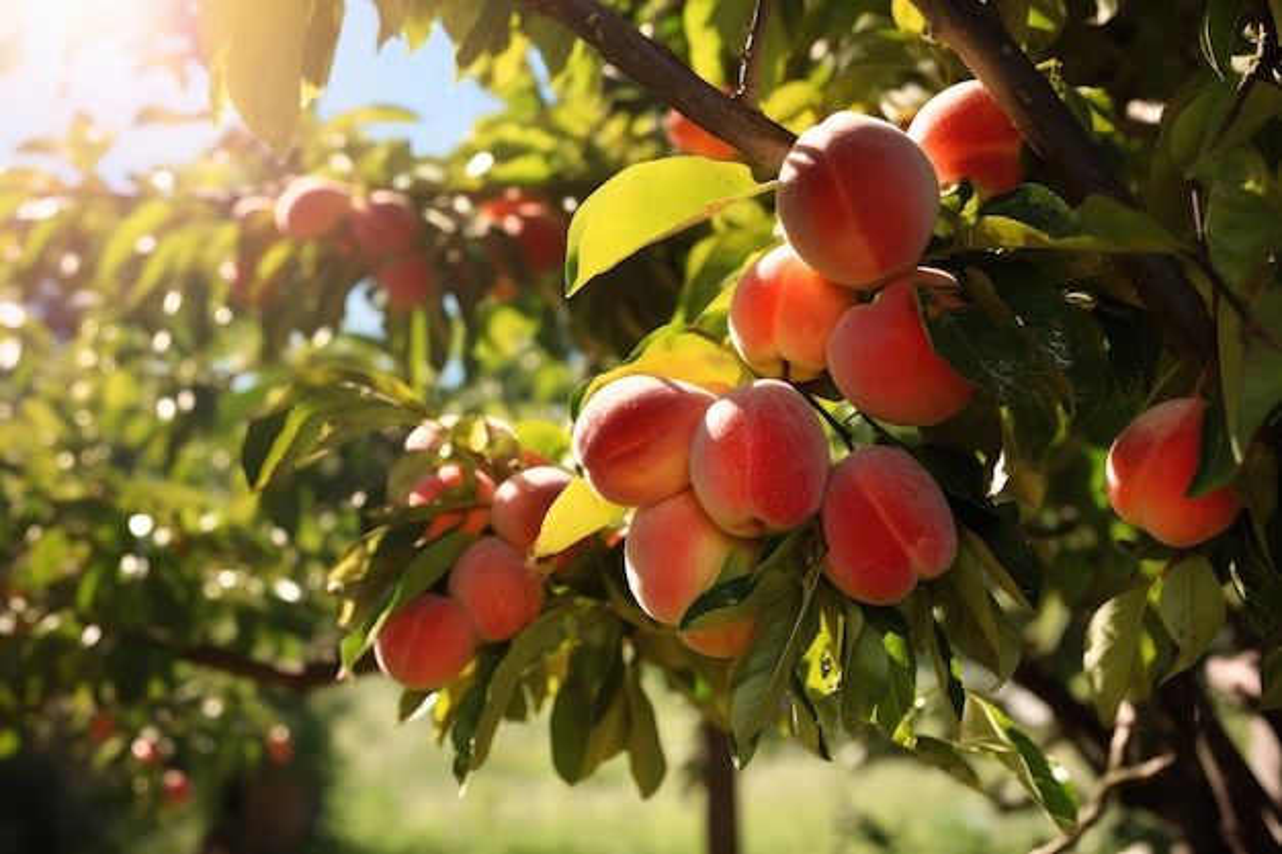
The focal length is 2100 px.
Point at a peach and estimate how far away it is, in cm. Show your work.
Location: (857, 199)
Edge pixels: (830, 115), (883, 281)
Apparent size = √((883 − 830)² + (281 − 115)²) = 174 px
Actual size ≈ 7.6 cm
Distance from the camera = focal length × actual size / apparent size = 2100 × 7.6 / 174 = 91.7 cm
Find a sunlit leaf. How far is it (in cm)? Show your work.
Location: (650, 209)
Edge pixels: (568, 250), (742, 164)
Apparent size = √((742 − 568)² + (250 − 164)²) = 194 px
Actual size ≈ 8.9 cm
Distance from the camera = focal length × actual size / apparent size = 2100 × 8.9 / 194 = 96.3 cm
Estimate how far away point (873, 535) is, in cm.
90.3
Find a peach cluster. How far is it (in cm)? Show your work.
Location: (482, 562)
Edge pixels: (433, 689), (506, 422)
Apparent size = √((506 − 433)² + (689 − 422)²) = 277 px
Actual size ≈ 15.1 cm
Distance from the camera = focal length × actual size / apparent size = 2100 × 15.1 / 277 = 114.5 cm
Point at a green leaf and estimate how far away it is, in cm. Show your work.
Location: (1080, 230)
Edge pixels: (969, 232), (1178, 240)
Apparent size = √((1178 − 969)² + (240 − 232)²) = 209 px
Actual size ≈ 8.4 cm
Distance from the camera = focal length × actual size / apparent size = 2100 × 8.4 / 209 = 84.4 cm
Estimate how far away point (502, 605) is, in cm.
114.1
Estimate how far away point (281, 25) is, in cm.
103.5
